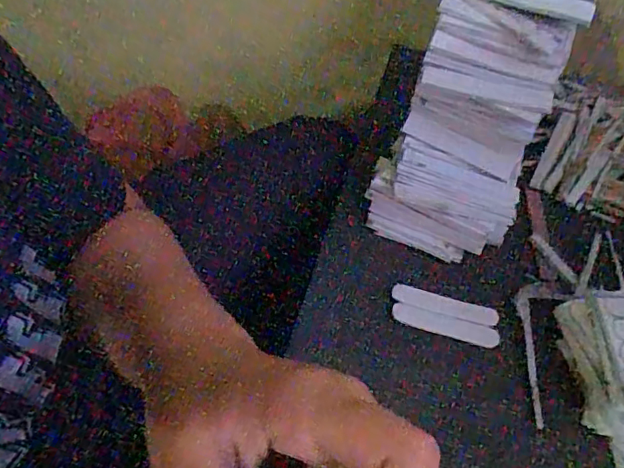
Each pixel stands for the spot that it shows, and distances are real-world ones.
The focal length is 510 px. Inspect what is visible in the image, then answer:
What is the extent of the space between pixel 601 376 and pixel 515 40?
0.269 m

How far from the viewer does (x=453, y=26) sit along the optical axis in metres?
0.421

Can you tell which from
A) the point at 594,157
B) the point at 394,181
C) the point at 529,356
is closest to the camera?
the point at 529,356

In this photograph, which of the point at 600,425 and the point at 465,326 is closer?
the point at 600,425

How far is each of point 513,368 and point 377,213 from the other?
0.171m

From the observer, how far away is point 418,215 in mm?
450

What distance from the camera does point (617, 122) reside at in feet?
1.768

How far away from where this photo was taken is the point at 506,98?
41.5cm

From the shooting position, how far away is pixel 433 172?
0.446 metres

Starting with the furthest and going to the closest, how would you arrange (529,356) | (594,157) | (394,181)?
(594,157)
(394,181)
(529,356)

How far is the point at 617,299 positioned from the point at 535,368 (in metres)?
0.083

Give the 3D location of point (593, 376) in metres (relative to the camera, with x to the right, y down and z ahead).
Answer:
(0.209, 0.105, 0.370)

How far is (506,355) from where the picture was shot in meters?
0.407

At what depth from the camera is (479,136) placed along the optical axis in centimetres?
44.0

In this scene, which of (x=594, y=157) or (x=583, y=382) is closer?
(x=583, y=382)

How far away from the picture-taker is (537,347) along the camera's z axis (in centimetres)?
40.1

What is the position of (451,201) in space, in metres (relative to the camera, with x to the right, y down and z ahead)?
(0.124, -0.029, 0.444)

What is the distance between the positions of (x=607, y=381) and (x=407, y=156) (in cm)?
23.4

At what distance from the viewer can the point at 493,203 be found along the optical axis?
444 mm

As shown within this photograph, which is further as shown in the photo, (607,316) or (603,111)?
(603,111)

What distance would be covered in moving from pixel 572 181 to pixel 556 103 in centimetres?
10.3

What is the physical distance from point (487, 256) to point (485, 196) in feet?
0.174

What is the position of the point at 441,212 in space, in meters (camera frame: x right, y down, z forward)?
(0.115, -0.019, 0.445)
